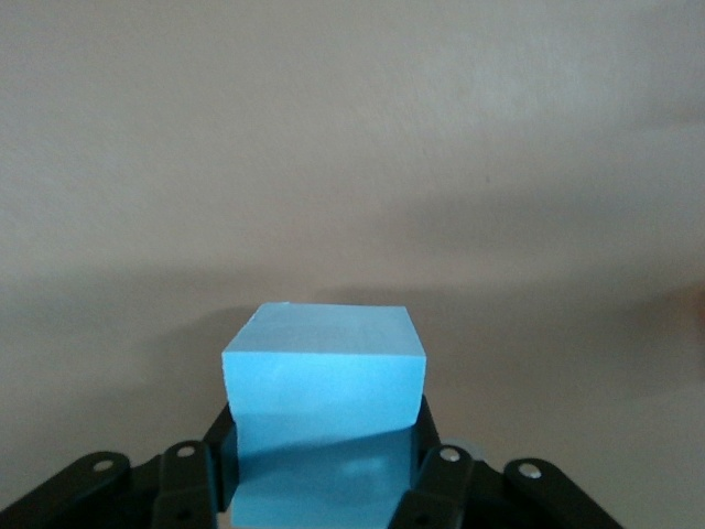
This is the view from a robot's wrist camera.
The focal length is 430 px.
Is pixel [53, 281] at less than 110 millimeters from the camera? no
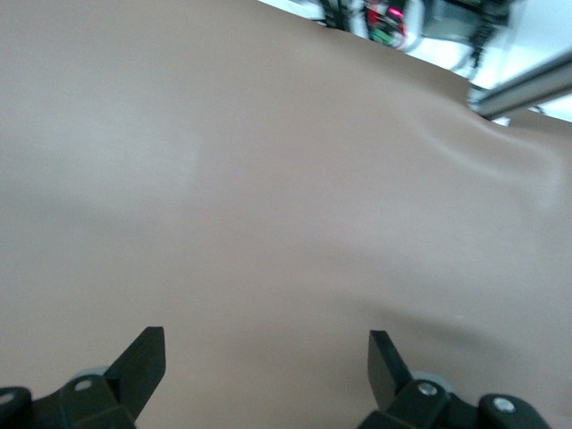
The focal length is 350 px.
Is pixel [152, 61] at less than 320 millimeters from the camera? no
